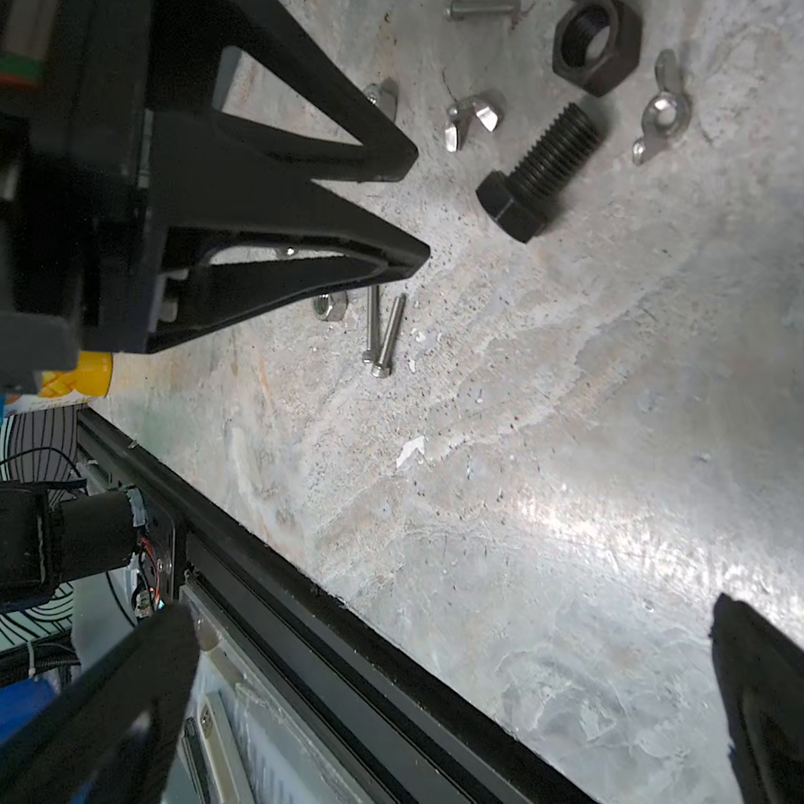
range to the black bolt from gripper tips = 11.8 cm
